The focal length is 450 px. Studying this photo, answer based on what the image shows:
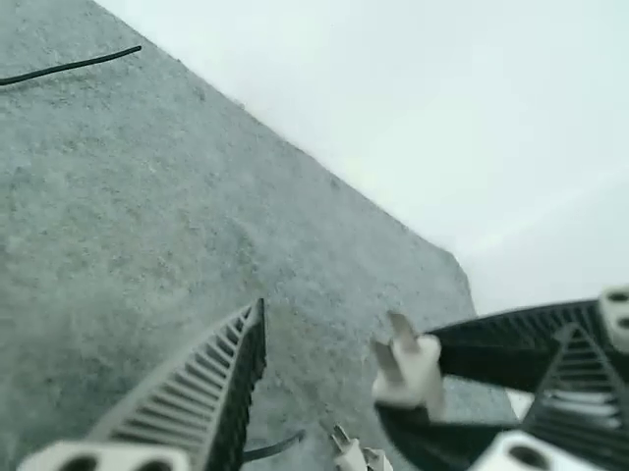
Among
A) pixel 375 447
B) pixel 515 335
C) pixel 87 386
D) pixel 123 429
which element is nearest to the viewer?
pixel 123 429

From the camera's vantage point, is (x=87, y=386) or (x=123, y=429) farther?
(x=87, y=386)

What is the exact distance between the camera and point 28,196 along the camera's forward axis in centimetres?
20.3

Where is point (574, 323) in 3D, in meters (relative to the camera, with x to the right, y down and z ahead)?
(0.077, 0.025, 0.128)

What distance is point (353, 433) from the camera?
311mm

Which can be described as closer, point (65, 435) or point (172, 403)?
point (172, 403)

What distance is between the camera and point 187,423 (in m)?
0.08

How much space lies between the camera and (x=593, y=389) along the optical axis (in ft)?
0.28

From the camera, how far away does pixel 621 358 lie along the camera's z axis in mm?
117

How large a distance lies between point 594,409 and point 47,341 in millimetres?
195

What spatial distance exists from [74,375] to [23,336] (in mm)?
27

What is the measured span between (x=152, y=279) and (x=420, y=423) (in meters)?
0.16

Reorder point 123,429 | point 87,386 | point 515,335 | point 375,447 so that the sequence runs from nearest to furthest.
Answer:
point 123,429 < point 515,335 < point 87,386 < point 375,447

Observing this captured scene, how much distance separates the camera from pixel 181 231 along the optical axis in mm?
260

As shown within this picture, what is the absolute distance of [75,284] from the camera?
0.21 m

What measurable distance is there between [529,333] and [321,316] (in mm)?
210

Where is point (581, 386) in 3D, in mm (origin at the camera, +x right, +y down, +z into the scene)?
(53, 29, 86)

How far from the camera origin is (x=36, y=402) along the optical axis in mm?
179

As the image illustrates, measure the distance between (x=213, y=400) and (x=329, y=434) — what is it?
230 millimetres

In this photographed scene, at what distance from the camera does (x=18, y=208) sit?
198 millimetres

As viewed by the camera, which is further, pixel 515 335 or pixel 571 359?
pixel 515 335

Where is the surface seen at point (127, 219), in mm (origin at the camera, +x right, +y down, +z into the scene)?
(-94, -9, 237)
